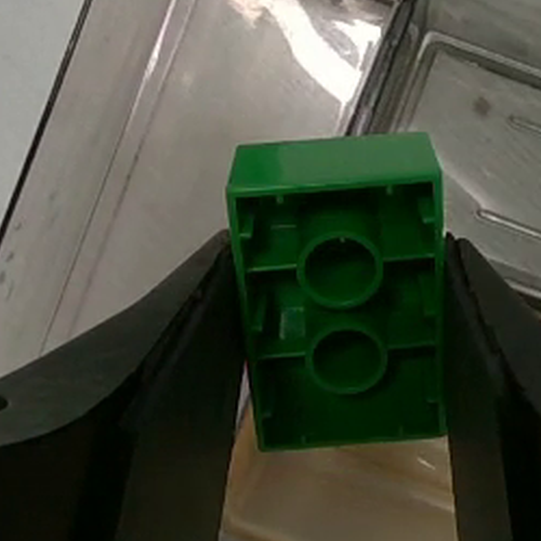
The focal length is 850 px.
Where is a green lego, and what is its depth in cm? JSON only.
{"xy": [336, 234], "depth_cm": 12.6}
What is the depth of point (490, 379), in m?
0.09
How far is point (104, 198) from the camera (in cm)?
27.8
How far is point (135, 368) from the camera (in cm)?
8.7
